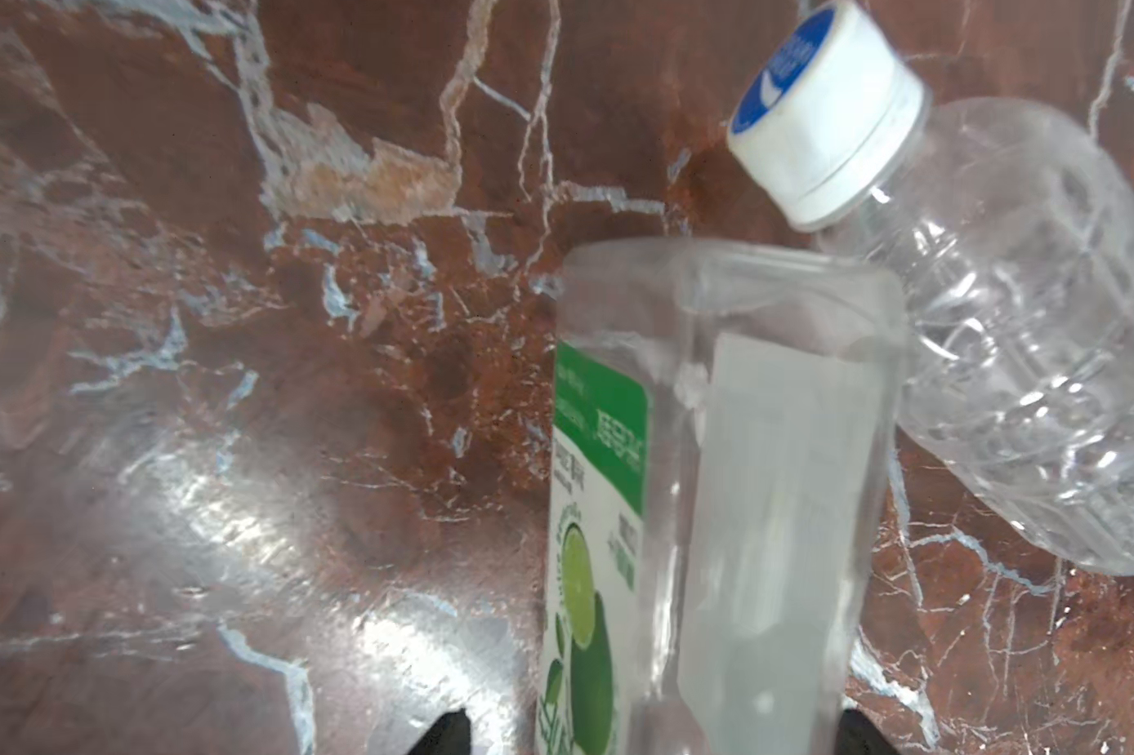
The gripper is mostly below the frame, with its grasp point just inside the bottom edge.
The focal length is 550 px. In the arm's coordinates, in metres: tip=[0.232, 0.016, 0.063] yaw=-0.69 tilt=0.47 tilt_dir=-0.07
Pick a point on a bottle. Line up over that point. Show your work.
Bottle: pixel (1075, 397)
Spot straight below the gripper: (574, 598)
Gap right in the image ~ 0.090 m
Gap up in the image ~ 0.051 m
Image right, in the arm's axes = (cos(yaw), sin(yaw)) = (cos(-0.69), sin(-0.69)) = (0.771, -0.637)
Image up, in the arm's axes = (-sin(yaw), cos(yaw)) = (0.637, 0.771)
Move = gap right * image right + gap up * image up = 0.090 * (0.771, -0.637) + 0.051 * (0.637, 0.771) = (0.102, -0.018) m
Target = tip + move = (0.232, 0.016) + (0.102, -0.018) = (0.334, -0.002) m
Distance to move = sqrt(0.102**2 + (-0.018)**2) = 0.104 m
Lined up before the move (within 0.02 m)? 0.104 >= 0.02, so no
